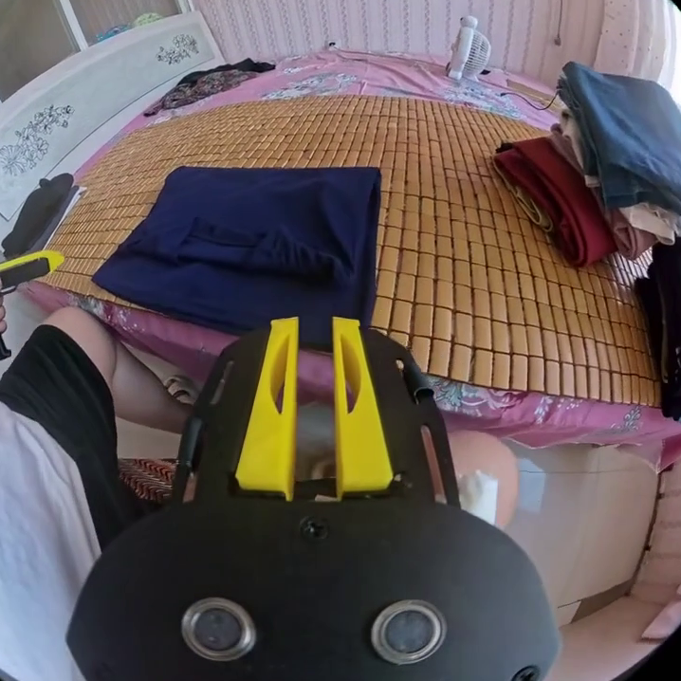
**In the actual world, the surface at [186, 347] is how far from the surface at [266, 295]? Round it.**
approx 6 inches

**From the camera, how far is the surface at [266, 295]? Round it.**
I'd say 12 inches.

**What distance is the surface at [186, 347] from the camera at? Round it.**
It's roughly 14 inches from the lens.

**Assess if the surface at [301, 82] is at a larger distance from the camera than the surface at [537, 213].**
yes

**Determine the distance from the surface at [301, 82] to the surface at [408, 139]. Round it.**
~27 inches

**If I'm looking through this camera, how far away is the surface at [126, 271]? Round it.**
The camera is 13 inches from the surface at [126, 271].

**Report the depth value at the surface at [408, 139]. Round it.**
It's about 18 inches away.

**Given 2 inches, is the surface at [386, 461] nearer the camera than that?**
no

